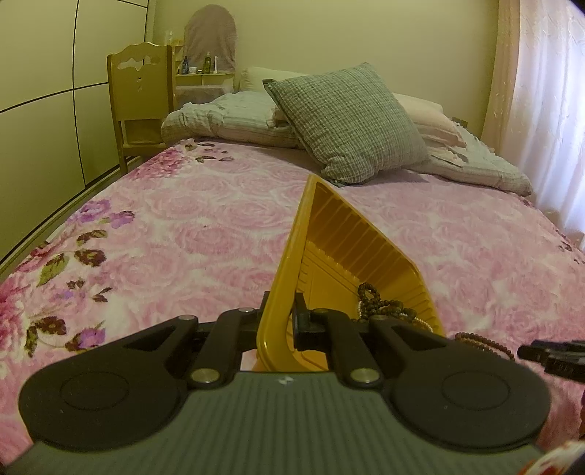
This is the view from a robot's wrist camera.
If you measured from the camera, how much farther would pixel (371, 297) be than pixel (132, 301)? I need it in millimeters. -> Pixel (371, 297) sits 60 mm further back.
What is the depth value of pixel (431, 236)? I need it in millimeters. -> About 519 mm.
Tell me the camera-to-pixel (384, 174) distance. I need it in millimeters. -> 816 mm from the camera.
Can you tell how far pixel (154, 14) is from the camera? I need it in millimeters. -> That's 1483 mm.
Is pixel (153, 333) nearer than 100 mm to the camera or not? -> yes
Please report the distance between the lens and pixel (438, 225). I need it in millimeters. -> Approximately 570 mm.
